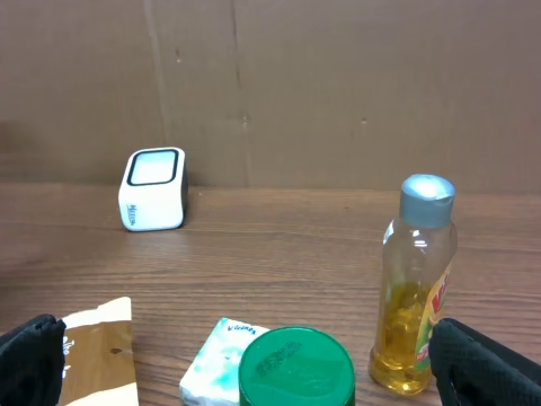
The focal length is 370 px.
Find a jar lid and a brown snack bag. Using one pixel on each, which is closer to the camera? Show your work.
Jar lid: at (295, 365), depth ~ 20.8 cm
Brown snack bag: at (99, 376), depth ~ 23.1 cm
Comparison: 20.8 < 23.1
Answer: jar lid
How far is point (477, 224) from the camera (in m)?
0.48
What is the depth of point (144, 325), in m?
0.36
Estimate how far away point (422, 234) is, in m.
0.23
